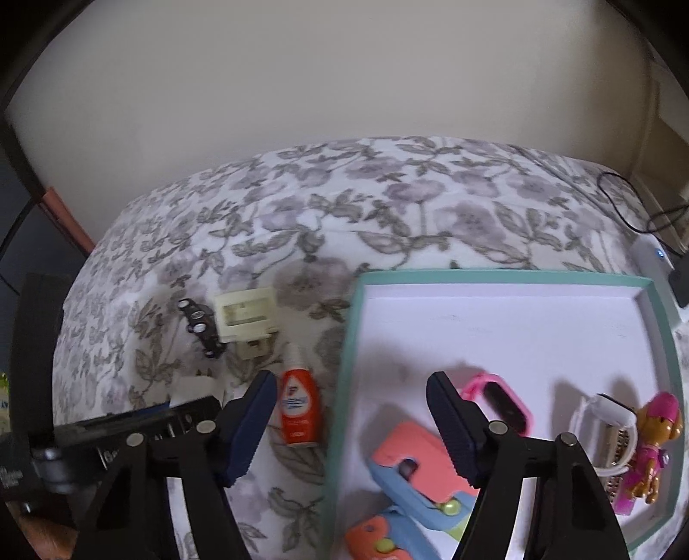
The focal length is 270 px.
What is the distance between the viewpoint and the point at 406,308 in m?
0.196

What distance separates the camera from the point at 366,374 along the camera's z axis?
177 millimetres

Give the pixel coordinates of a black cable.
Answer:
(651, 224)

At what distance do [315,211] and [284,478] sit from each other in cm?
25.7

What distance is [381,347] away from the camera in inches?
7.29

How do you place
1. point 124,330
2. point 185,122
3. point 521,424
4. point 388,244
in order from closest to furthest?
point 521,424 → point 388,244 → point 124,330 → point 185,122

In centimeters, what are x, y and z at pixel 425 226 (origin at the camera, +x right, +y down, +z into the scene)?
(7.3, -7.3, 23.9)

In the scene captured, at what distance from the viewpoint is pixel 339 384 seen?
0.153 metres

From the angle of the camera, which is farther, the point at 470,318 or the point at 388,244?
the point at 388,244

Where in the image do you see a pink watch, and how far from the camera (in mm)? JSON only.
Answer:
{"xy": [504, 403], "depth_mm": 130}

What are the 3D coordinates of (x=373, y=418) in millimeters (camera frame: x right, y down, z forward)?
(15, 74, 160)

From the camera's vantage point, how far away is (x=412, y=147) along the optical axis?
32.7 cm

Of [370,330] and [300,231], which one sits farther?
[300,231]

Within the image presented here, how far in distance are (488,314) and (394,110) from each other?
35.1 centimetres

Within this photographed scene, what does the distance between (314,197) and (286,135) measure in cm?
21.9

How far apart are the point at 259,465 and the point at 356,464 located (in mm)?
72

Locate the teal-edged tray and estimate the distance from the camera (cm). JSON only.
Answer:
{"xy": [495, 276], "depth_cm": 17.0}

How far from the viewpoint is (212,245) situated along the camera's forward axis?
0.300 meters

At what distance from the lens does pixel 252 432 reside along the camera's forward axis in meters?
0.080

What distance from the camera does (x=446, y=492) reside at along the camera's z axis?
0.359 ft
